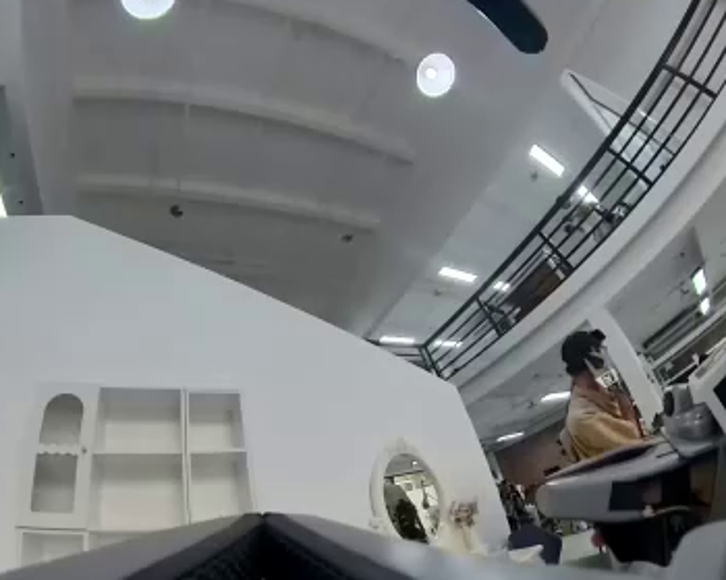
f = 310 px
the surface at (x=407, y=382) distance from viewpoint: 2.40 m
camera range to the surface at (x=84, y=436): 0.82 m
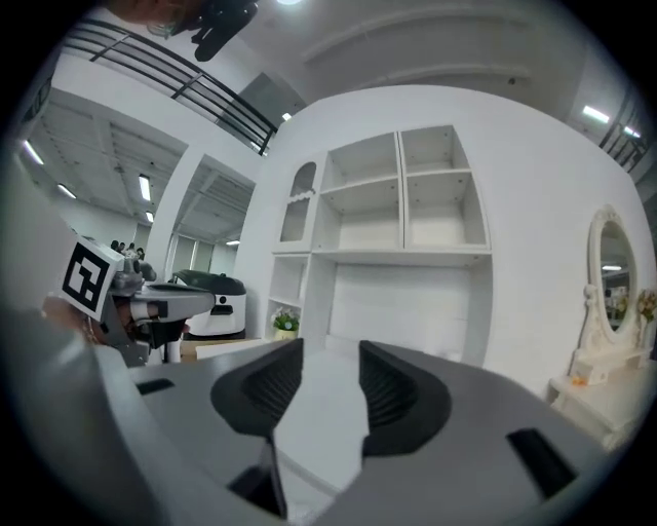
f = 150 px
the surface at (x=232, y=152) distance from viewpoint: 1.52 m
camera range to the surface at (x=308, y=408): 0.34 m
